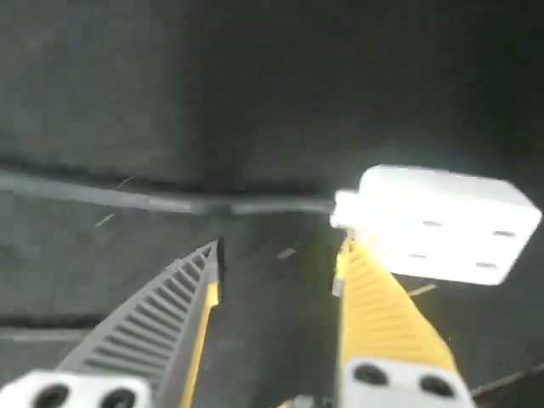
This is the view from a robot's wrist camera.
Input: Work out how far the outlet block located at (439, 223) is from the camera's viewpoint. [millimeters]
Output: 120
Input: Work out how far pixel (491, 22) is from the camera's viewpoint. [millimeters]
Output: 107
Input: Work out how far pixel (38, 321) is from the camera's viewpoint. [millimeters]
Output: 158
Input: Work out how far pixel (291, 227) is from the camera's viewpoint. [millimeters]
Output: 139
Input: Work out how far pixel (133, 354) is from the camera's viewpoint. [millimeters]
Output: 82
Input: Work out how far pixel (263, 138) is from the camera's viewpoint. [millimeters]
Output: 123
